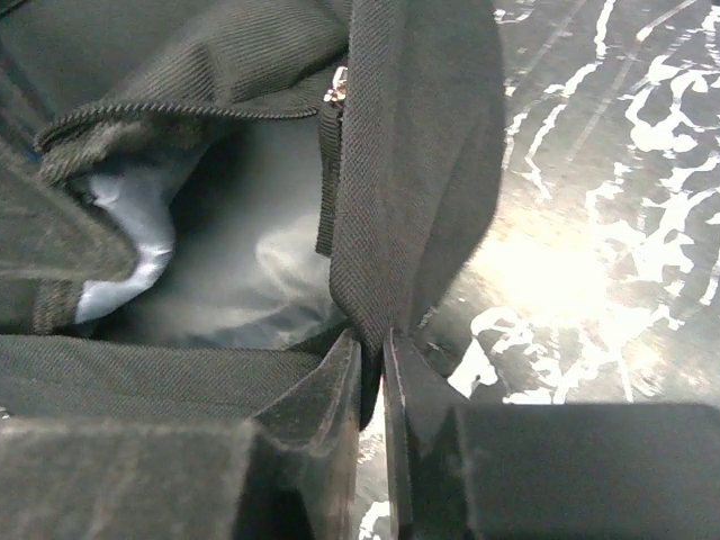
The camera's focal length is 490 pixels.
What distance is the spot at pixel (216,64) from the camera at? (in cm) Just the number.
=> 14.2
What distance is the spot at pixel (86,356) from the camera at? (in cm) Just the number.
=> 16.4
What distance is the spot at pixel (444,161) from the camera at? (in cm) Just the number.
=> 17.8
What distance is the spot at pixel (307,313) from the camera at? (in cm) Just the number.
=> 23.3
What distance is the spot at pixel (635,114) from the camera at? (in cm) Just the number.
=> 21.3
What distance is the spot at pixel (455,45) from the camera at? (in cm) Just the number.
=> 18.5
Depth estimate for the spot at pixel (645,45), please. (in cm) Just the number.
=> 21.4
